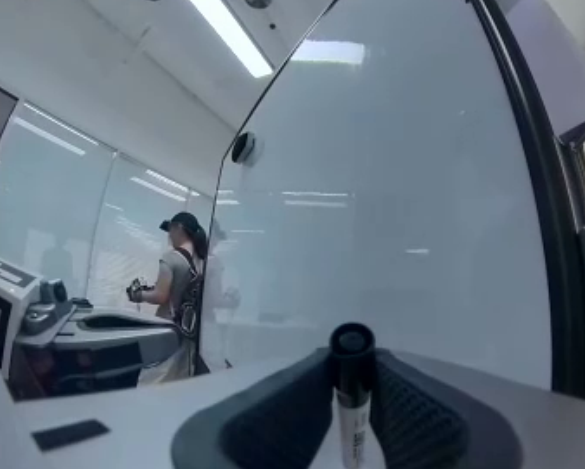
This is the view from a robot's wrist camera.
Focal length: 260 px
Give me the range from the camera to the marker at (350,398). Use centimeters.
10.3
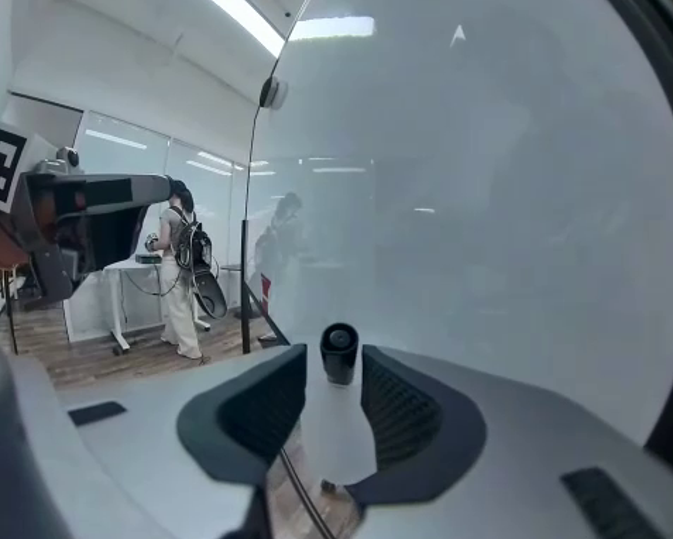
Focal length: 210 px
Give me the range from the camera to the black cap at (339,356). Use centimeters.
10.1
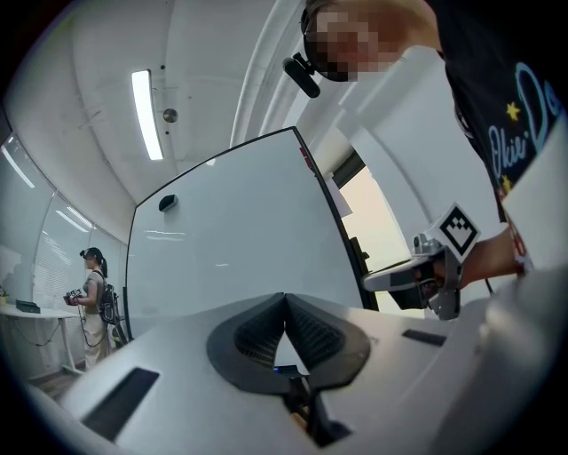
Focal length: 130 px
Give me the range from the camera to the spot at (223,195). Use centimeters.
50.8
